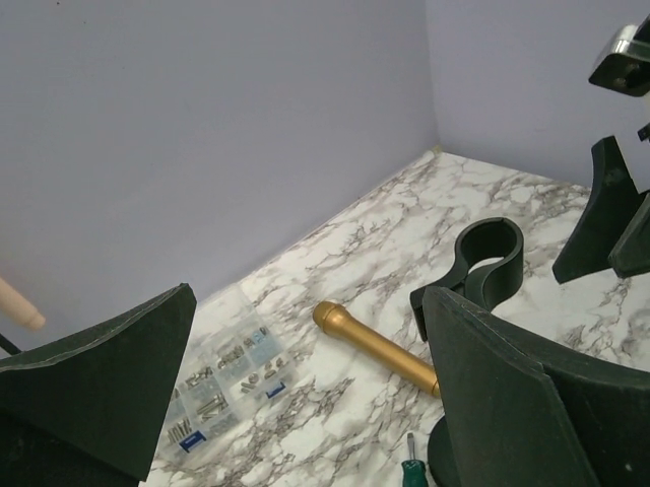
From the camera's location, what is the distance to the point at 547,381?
68 mm

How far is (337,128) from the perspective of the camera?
79.5 cm

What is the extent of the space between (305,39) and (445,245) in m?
0.43

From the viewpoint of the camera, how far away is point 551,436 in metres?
0.07

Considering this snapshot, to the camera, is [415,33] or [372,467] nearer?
[372,467]

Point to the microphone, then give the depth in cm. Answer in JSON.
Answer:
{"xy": [377, 346], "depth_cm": 53.4}

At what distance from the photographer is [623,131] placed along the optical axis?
65.9 centimetres

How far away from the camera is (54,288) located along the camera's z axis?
1.936ft

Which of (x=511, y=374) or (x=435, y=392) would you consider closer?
(x=511, y=374)

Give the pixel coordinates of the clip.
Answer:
(488,260)

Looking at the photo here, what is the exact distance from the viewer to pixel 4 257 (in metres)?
0.54

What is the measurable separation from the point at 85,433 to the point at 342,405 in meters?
0.47

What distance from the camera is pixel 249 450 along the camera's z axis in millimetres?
499

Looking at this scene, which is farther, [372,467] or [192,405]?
[192,405]

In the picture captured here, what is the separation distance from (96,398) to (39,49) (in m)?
0.57

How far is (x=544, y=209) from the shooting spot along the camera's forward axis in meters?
0.70

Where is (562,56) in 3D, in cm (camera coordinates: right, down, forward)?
(40.0, -32.8, 67.1)

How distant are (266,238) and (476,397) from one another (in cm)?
70.8

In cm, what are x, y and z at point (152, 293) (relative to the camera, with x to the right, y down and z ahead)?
(-30.4, 7.9, 68.8)
